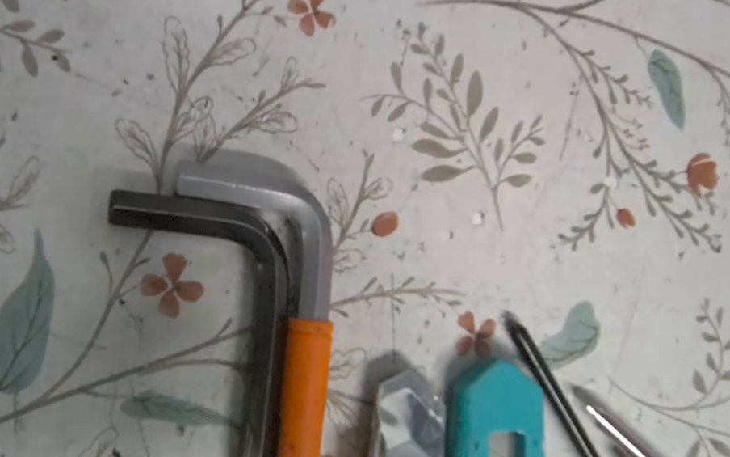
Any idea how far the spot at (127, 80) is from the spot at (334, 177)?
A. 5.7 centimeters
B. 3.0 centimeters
A. 5.7 centimeters
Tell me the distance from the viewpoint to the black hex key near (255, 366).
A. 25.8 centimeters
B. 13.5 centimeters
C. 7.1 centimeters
B. 13.5 centimeters
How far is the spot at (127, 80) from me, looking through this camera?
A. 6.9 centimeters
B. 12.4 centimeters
B. 12.4 centimeters
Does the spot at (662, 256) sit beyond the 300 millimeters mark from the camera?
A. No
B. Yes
A. No
